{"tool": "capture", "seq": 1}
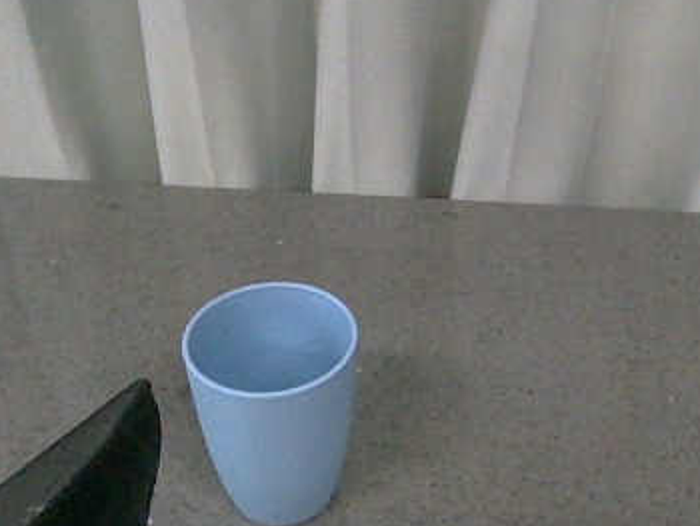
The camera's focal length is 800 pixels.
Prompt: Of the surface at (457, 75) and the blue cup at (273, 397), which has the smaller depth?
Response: blue cup at (273, 397)

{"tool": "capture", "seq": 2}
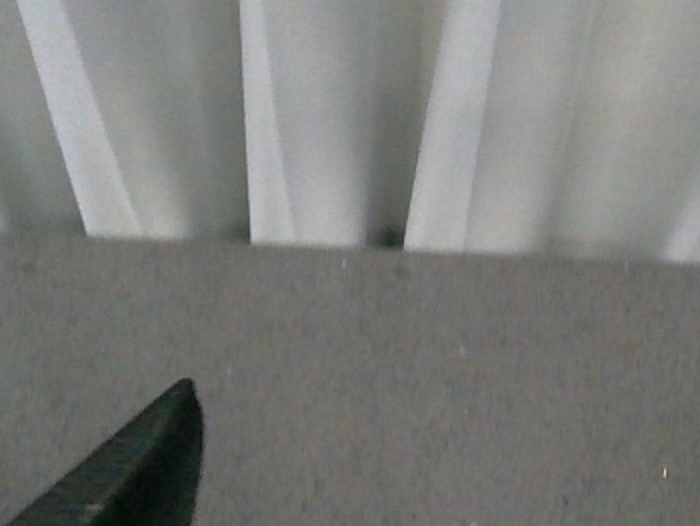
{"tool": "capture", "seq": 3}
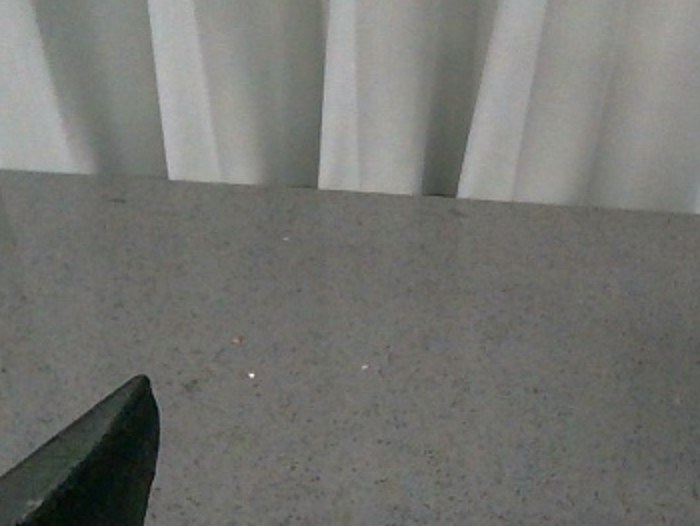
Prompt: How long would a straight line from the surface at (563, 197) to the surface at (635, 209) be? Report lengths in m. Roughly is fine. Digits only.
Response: 0.06

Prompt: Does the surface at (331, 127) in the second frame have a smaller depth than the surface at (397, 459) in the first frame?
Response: Nope.

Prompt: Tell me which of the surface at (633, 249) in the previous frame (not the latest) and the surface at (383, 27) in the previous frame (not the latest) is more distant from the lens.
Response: surface at (633, 249) in the previous frame (not the latest)

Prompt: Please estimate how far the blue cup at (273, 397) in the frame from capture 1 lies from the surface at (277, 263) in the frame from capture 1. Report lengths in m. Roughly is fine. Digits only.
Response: 0.27

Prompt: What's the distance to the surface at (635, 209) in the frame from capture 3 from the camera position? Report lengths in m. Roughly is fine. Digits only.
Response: 0.67

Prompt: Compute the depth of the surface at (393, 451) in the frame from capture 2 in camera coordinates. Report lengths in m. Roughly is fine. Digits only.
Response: 0.49

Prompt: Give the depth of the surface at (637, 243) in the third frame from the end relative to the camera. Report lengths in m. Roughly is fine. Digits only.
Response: 0.62

